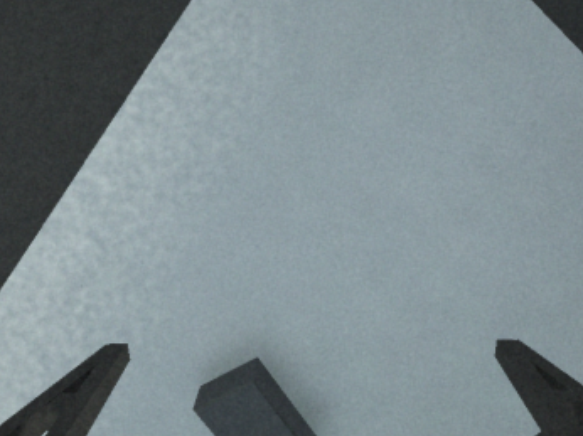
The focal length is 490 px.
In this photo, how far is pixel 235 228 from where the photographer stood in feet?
0.71

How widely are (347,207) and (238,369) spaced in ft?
0.32

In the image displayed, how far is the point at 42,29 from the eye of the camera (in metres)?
0.19

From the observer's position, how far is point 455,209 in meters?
0.21

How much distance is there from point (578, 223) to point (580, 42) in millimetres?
74

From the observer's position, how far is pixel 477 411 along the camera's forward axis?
24.4 centimetres

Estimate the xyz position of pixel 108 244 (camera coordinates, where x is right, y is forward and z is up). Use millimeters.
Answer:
(-83, 220, -12)

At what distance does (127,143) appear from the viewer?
0.672 ft

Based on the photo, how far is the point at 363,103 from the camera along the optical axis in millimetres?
196

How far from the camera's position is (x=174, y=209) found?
0.21m

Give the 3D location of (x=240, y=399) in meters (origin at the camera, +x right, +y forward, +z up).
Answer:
(-0.024, 0.223, -0.085)

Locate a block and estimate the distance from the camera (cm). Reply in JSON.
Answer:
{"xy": [256, 425], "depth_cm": 22.7}

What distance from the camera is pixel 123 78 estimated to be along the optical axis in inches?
7.75
